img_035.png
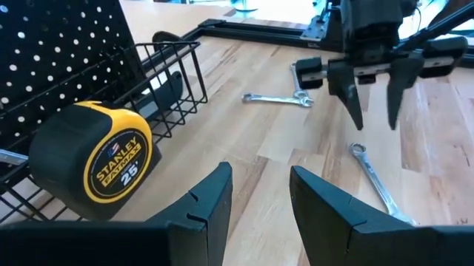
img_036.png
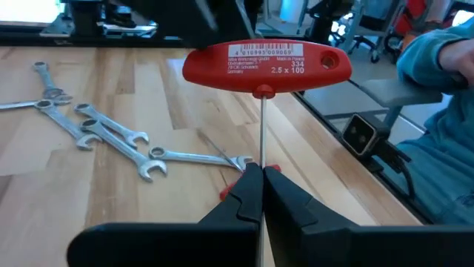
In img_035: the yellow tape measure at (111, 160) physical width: 8 centimeters.
